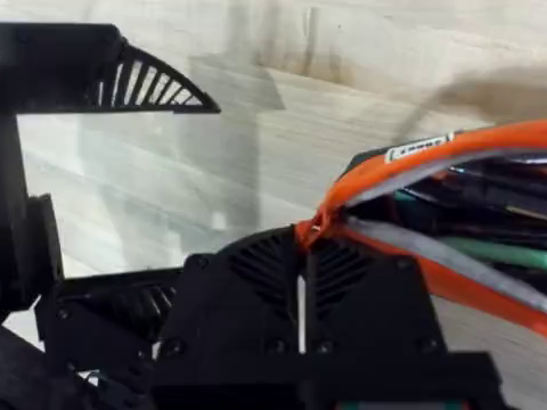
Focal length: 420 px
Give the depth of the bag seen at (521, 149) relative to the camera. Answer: 17.7 centimetres
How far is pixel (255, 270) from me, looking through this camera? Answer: 15.4 centimetres
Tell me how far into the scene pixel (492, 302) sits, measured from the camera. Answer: 20.3 centimetres
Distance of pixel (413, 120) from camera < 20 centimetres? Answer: no
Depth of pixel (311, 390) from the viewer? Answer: 9.7 centimetres
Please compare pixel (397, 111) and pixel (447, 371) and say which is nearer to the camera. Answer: pixel (447, 371)
